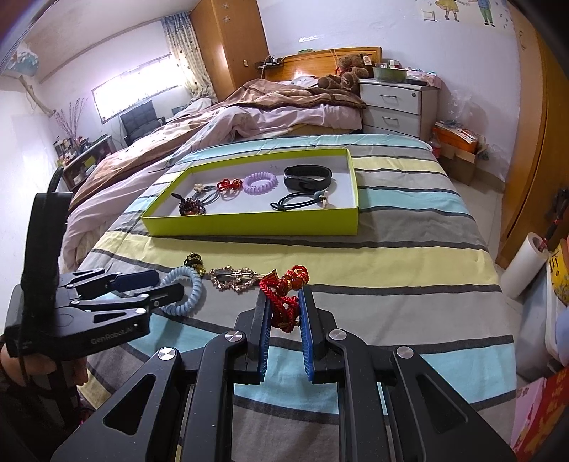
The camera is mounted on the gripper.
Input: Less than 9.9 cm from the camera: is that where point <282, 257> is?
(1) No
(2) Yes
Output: (1)
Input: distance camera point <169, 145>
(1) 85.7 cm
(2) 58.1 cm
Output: (1)
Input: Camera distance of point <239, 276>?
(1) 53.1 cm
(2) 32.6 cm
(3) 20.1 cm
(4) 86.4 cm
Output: (3)
